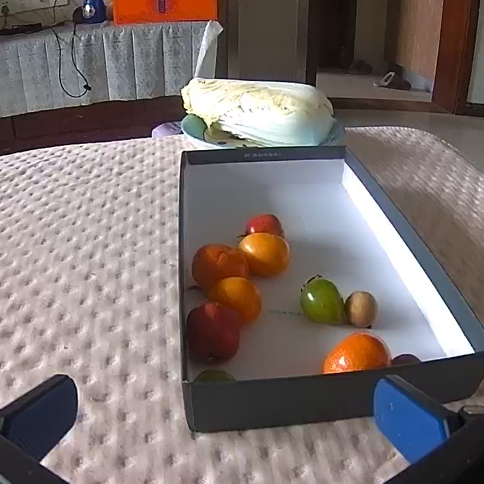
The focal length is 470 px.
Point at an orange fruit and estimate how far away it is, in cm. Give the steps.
Position in the image: (236, 293)
Edge pixels: (217, 282), (260, 311)
Size in pixels = √((260 - 217)² + (311 - 282)²) = 52 px
Physical size ≈ 3.3 cm
Distance from the camera = focal length × physical size / size in pixels = 470 × 3.3 / 52 = 29.8 cm
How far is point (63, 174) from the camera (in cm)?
52.5
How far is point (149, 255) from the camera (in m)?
0.383
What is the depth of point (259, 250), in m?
0.336
